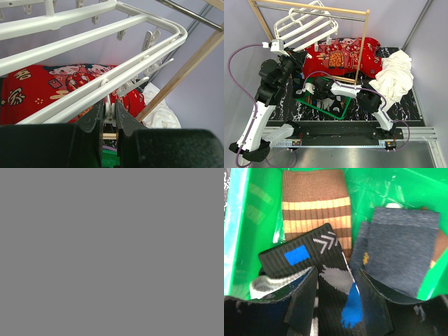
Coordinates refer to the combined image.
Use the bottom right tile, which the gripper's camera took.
Operator: Which way must you shift to be aligned with the green bin at <234, 220>: left or right?
Options: left | right
Robot: left
Operator: fingertips to the black sock at <325, 250> under 0.051 meters?
Options: No | Yes
Robot: Yes
